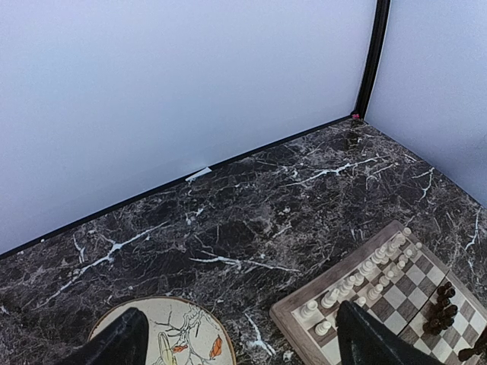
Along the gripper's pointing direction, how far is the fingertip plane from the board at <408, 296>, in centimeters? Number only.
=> 14.9
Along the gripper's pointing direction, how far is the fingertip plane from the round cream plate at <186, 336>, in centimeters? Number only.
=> 12.6
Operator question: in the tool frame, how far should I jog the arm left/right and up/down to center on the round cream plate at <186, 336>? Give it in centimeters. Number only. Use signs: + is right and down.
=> (-6.8, 21.4)
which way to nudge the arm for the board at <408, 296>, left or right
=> right
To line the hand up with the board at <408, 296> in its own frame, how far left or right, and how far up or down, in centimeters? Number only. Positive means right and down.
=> (25.1, 19.1)
